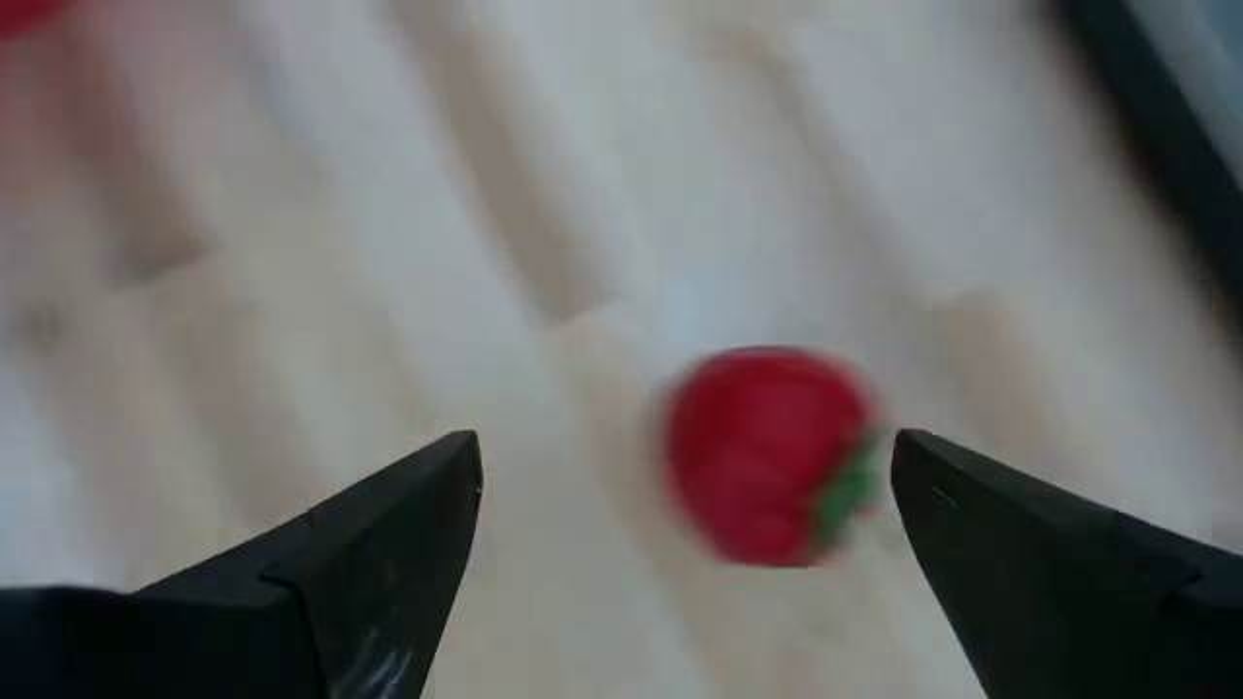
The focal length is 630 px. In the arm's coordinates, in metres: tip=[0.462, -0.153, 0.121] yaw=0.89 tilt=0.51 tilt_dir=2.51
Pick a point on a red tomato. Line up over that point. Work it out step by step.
Red tomato: at (770, 426)
Going straight down, the gripper lands at: (671, 458)
Gap right in the image ≈ 0.025 m
Gap up in the image ≈ 0.009 m
Image right, in the arm's axes = (cos(yaw), sin(yaw)) = (cos(0.89), sin(0.89)) = (0.629, 0.777)
Image up, in the arm's axes = (-sin(yaw), cos(yaw)) = (-0.777, 0.629)
Move = gap right × image right + gap up × image up = 0.025 × (0.629, 0.777) + 0.009 × (-0.777, 0.629) = (0.009, 0.025) m
New position = tip + move = (0.462, -0.153) + (0.009, 0.025) = (0.471, -0.128) m
Distance to move = √(0.009² + 0.025²) = 0.027 m
Lined up before moving (within 0.02 m)? 0.027 ≥ 0.02, so no
